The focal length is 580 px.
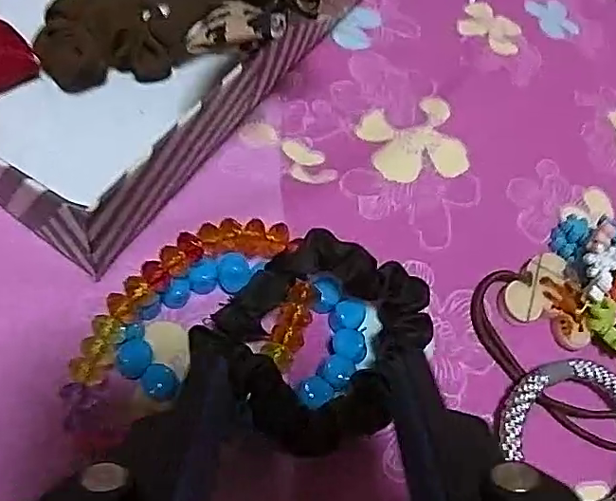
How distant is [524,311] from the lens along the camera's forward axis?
18.2cm

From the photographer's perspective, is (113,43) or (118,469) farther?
(113,43)

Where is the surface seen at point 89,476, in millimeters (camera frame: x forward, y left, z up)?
(77, 32, -33)

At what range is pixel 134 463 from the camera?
8.2cm

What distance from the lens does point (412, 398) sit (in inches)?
4.04

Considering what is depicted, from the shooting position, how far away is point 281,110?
20.8 cm

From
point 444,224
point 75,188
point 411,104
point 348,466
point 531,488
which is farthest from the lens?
point 411,104

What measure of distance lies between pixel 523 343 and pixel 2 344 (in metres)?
0.159

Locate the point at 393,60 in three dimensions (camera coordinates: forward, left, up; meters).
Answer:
(0.239, -0.037, 0.081)

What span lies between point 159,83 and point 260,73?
43 millimetres

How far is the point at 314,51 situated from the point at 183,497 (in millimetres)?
191

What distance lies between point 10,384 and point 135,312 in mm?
41

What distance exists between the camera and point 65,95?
187 millimetres

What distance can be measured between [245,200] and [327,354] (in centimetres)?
5.6

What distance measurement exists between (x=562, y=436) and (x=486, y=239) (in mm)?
74

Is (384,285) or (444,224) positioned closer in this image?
(384,285)

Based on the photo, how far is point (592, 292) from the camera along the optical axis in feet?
0.587

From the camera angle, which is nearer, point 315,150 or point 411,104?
point 315,150

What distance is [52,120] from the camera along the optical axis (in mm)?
181

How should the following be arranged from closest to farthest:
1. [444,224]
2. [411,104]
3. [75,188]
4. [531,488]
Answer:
[531,488] < [75,188] < [444,224] < [411,104]

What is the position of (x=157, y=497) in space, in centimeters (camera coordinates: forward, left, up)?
(7.5, 2.1, -3.5)

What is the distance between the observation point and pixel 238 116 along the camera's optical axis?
187mm

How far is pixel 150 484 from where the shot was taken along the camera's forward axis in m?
0.078
